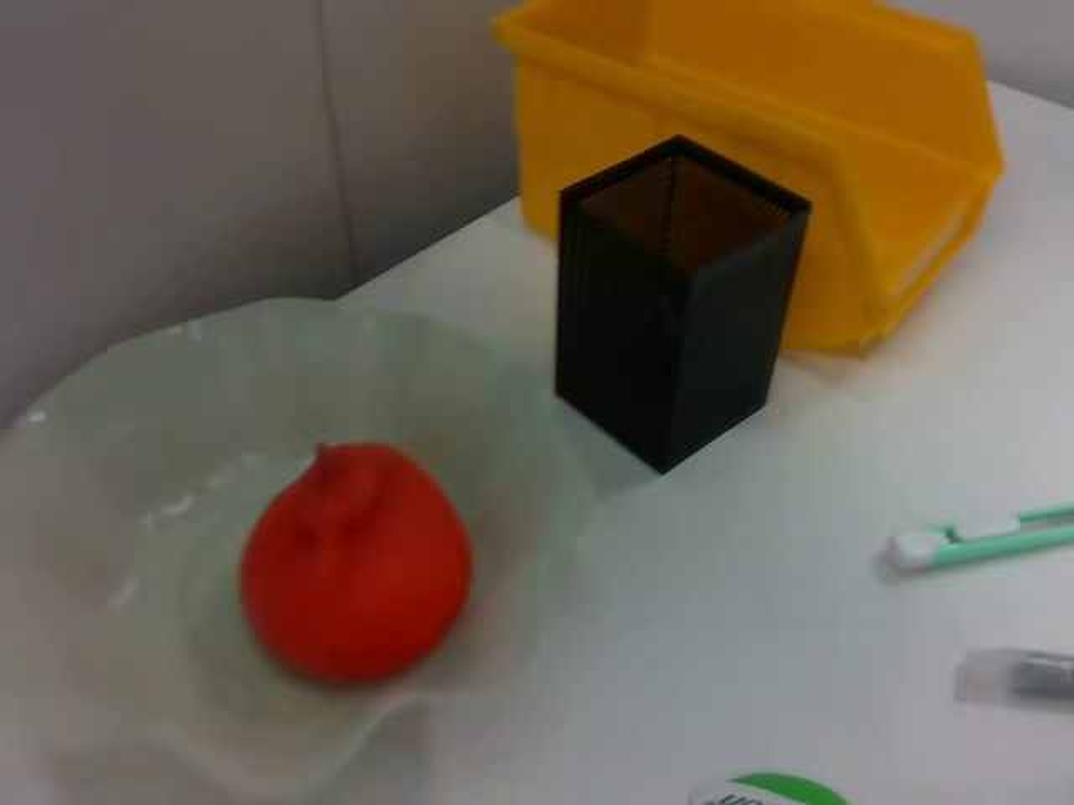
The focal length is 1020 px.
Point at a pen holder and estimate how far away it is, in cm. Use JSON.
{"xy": [682, 302], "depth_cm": 37.3}
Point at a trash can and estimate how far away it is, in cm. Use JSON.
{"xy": [757, 119], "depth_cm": 42.0}
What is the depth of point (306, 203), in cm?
53.8
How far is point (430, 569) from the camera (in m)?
0.352
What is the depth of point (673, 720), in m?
0.358
